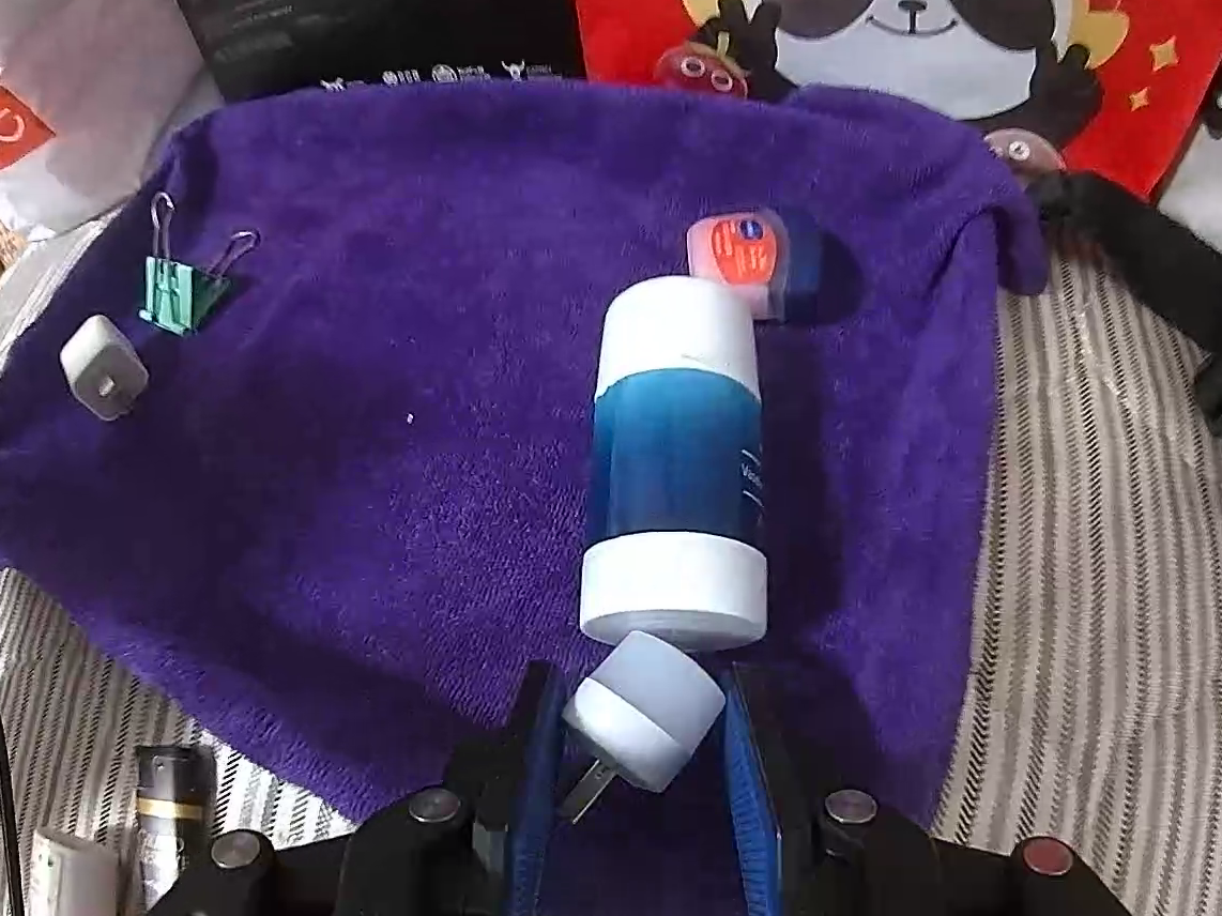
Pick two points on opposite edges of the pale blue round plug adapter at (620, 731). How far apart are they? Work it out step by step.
Real size ≈ 2.3 cm
Endpoints: (571, 699), (679, 771)
Size in the image = √((679 - 571)² + (771 - 699)²) = 130 px
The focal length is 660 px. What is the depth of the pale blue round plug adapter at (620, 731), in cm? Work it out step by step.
Distance = focal length × real size / size in the image = 660 × 2.3 / 130 = 11.7 cm
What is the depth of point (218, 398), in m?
0.183
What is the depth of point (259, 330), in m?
0.193
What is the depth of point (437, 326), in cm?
18.3
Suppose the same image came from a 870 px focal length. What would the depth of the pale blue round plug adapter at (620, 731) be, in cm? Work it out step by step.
Distance = focal length × real size / size in the image = 870 × 2.3 / 130 = 15.4 cm
